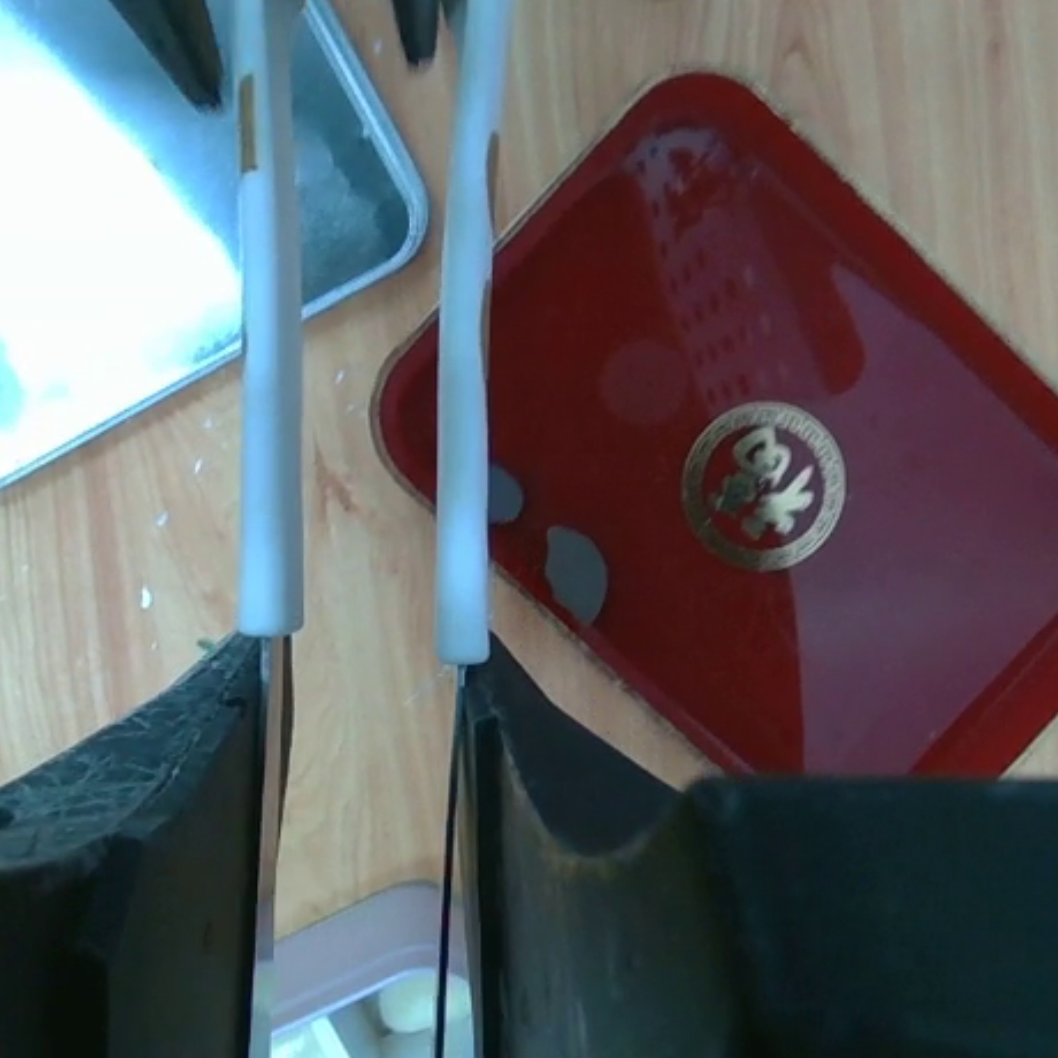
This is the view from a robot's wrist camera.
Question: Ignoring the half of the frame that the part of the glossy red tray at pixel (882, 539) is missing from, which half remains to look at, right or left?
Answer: Right.

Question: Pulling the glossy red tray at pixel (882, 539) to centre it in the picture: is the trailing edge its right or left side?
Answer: Right.

